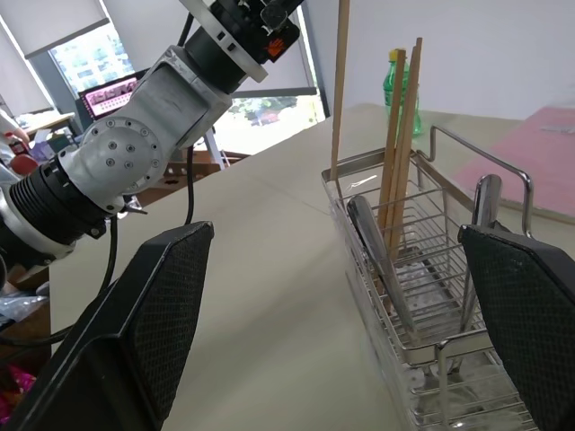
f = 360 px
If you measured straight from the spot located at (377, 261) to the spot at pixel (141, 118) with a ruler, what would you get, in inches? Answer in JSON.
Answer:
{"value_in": 7.1}
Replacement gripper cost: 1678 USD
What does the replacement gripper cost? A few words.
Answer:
1678 USD
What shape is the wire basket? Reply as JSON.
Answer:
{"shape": "rectangular"}
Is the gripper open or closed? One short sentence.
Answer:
The gripper is open.
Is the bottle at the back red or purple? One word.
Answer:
Green
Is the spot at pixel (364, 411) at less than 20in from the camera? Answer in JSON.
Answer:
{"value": true}
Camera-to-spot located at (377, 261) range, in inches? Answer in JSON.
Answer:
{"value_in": 8.0}
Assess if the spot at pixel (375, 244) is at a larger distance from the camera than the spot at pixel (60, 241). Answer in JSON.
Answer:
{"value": false}
